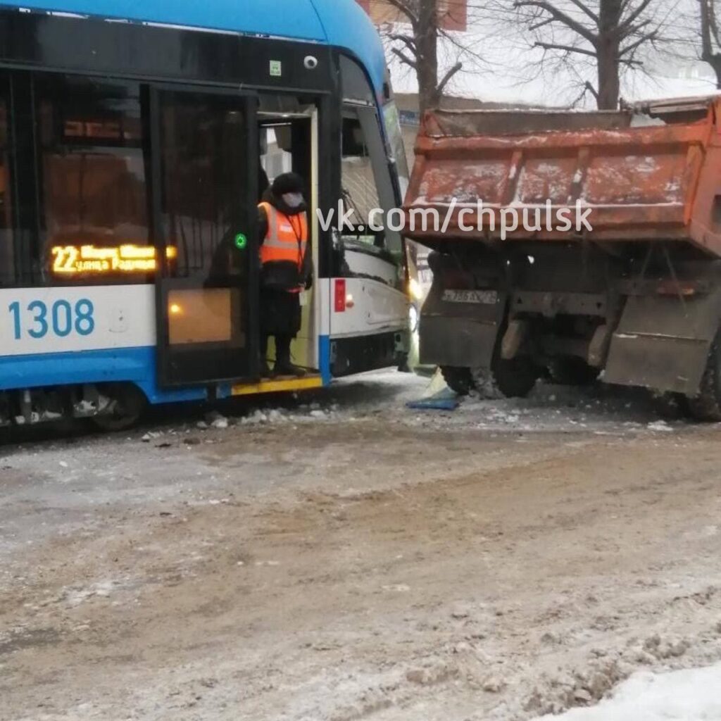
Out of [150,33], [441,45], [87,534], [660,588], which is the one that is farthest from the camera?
[441,45]

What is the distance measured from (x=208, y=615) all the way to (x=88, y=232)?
134 inches

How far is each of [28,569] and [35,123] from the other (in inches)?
121

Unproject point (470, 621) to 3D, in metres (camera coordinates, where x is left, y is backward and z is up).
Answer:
(-0.42, -4.09, -0.99)

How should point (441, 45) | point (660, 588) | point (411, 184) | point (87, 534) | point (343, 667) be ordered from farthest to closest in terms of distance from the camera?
point (441, 45)
point (411, 184)
point (87, 534)
point (660, 588)
point (343, 667)

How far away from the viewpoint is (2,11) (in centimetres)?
639

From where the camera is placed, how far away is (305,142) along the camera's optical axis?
8141 millimetres

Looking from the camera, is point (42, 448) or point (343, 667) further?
point (42, 448)

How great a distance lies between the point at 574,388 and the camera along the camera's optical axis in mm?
9250

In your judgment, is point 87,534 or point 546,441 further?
point 546,441

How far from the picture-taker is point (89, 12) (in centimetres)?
672

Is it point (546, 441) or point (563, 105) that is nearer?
point (546, 441)

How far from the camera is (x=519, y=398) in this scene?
8.79 meters

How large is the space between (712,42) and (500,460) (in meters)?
20.2

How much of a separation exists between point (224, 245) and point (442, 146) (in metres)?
1.92

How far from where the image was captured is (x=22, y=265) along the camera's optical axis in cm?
662

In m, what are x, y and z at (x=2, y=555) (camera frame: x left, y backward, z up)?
(1.64, -4.96, -0.89)

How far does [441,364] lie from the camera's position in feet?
27.9

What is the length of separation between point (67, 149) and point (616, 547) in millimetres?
4129

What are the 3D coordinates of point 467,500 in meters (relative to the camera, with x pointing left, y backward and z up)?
(-0.57, -5.75, -0.75)

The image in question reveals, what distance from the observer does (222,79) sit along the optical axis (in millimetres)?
7363

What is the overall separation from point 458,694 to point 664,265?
15.3 feet

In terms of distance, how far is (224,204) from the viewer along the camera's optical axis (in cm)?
748
